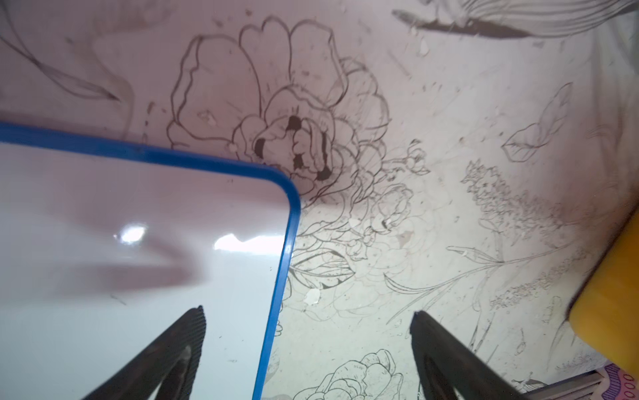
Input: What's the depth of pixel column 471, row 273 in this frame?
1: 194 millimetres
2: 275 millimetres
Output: 1: 194 millimetres
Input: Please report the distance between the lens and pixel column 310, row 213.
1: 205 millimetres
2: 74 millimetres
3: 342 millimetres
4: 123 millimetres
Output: 4: 123 millimetres
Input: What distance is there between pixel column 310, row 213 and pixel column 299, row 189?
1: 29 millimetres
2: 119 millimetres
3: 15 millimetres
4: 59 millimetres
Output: 3: 15 millimetres
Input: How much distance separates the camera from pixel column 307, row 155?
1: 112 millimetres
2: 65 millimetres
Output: 1: 112 millimetres
